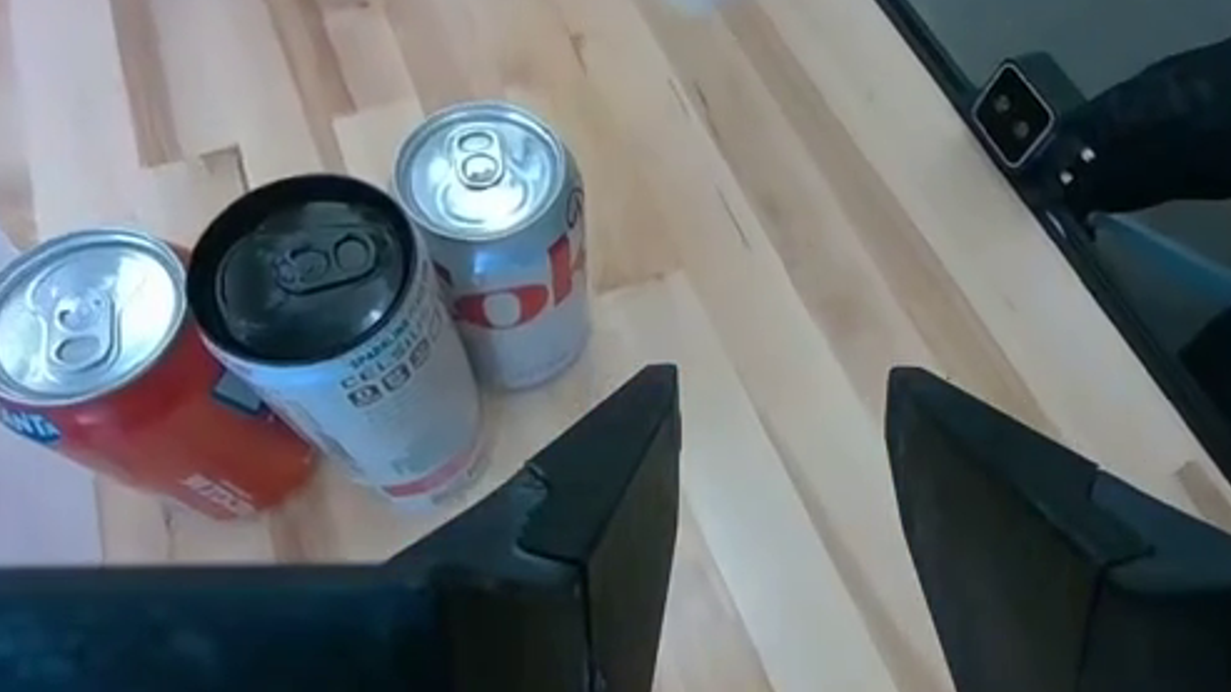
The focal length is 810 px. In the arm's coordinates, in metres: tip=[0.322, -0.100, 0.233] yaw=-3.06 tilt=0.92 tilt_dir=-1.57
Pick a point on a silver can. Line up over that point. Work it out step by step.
Silver can: at (315, 298)
Going straight down, the gripper lands at: (673, 637)
Offset right in the image ≈ -0.101 m
Offset up in the image ≈ 0.055 m
Image right, in the arm's axes = (cos(yaw), sin(yaw)) = (cos(-3.06), sin(-3.06)) = (-0.997, -0.082)
Image up, in the arm's axes = (-sin(yaw), cos(yaw)) = (0.082, -0.997)
Move = offset right × image right + offset up × image up = -0.101 × (-0.997, -0.082) + 0.055 × (0.082, -0.997) = (0.105, -0.047) m
New position = tip + move = (0.322, -0.100) + (0.105, -0.047) = (0.427, -0.147) m
Distance to move = √(0.105² + (-0.047)²) = 0.115 m
Lined up to begin with (within 0.02 m)? 0.115 ≥ 0.02, so no
